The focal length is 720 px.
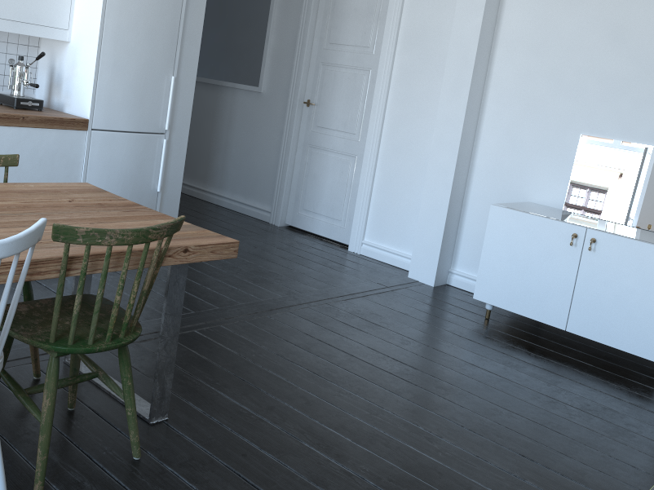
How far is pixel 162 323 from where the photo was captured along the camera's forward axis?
2581 mm

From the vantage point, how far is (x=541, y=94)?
483 centimetres

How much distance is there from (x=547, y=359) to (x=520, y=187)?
1334 millimetres

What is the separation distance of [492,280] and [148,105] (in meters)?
2.46

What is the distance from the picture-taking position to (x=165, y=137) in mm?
4806

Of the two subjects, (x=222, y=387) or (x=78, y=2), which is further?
(x=78, y=2)

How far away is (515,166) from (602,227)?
6.46 feet

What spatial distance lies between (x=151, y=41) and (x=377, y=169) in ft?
6.89

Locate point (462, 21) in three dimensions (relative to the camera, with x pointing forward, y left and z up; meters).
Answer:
(4.93, -0.95, 1.55)

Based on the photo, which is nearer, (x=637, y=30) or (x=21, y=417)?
(x=21, y=417)

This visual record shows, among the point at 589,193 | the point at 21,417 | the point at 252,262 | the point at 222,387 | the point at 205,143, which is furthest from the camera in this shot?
the point at 205,143

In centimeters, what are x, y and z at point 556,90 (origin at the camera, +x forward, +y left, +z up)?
(476, -152, 103)

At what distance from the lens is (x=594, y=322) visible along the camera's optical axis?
4184mm

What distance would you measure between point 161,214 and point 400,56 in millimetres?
3274

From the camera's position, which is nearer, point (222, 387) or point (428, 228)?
point (222, 387)

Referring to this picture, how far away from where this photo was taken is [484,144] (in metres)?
5.12

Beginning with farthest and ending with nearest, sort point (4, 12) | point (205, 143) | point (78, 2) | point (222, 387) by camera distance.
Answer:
point (205, 143) > point (78, 2) > point (4, 12) > point (222, 387)

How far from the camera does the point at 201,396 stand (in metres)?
2.95

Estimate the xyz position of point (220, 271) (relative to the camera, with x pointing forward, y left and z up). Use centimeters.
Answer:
(473, 70, -18)

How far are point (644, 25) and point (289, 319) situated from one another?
2796 mm

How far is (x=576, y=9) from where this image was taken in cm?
463

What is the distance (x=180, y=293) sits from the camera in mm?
2601

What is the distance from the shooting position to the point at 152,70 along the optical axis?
14.9 feet
